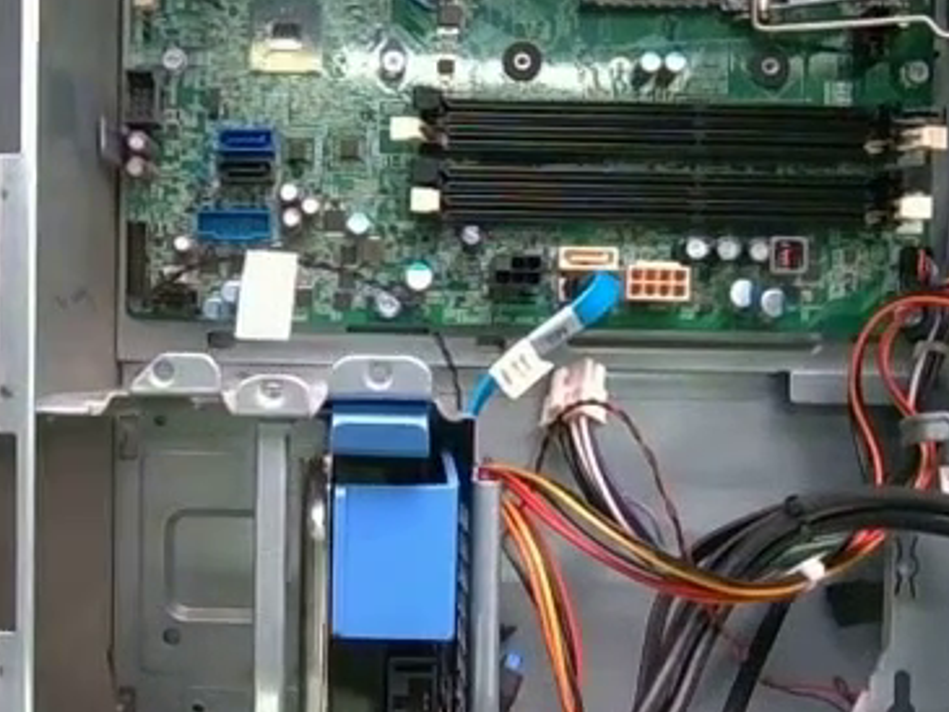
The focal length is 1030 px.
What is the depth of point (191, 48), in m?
0.31
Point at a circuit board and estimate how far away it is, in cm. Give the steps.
Position in the image: (310, 24)
Edge pixels: (131, 42), (934, 42)
Span in the image = 934 - 131 = 803 px
True span ≈ 24.4 cm
Depth = focal length × true span / span in the image = 1030 × 24.4 / 803 = 31.3 cm
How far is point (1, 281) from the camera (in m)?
0.16
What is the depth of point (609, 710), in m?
0.33
